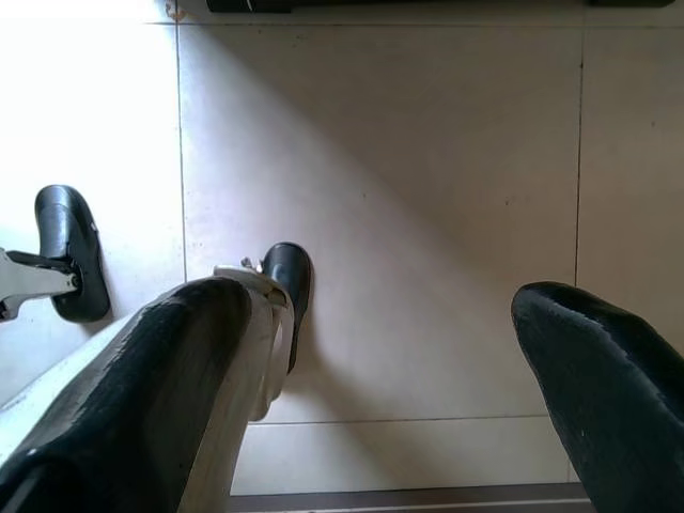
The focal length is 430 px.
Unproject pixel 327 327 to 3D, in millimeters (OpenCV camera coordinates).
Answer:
(-22, 111, 631)

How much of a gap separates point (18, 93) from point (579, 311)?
0.74 m

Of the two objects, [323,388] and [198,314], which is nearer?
[198,314]

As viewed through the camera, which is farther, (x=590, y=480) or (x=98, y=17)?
(x=98, y=17)

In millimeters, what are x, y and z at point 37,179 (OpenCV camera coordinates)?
(-428, -101, 602)

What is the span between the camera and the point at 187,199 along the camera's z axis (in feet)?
2.02

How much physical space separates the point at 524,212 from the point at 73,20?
2.261 feet

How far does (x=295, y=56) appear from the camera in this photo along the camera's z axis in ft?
1.98

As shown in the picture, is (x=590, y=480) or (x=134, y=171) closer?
(x=590, y=480)

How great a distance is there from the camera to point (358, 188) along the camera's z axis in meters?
0.62

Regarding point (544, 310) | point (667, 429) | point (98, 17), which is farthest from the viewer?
point (98, 17)

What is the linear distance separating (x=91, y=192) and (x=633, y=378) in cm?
68.1

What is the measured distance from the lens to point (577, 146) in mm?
638

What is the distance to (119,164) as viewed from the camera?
0.61 meters

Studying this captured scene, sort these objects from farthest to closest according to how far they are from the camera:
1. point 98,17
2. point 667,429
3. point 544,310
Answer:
point 98,17 > point 544,310 > point 667,429

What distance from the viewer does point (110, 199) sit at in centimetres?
60.9

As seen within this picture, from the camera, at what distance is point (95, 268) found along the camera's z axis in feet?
1.98

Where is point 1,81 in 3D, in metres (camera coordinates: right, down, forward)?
(-0.466, -0.231, 0.590)

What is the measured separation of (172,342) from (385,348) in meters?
0.59

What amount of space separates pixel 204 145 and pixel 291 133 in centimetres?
12.4

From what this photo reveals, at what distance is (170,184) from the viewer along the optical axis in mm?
611

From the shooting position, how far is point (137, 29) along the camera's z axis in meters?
0.59

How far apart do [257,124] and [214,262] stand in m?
0.21
